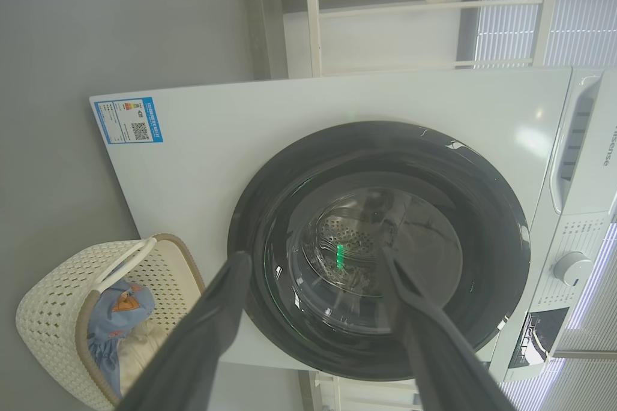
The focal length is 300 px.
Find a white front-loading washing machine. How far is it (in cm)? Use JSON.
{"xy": [269, 168], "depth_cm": 42.8}
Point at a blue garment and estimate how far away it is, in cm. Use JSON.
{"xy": [114, 317], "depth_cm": 43.9}
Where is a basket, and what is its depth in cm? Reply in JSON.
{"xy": [56, 306], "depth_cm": 35.6}
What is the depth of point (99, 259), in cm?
41.8
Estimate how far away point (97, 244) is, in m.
0.493
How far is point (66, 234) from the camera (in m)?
0.439
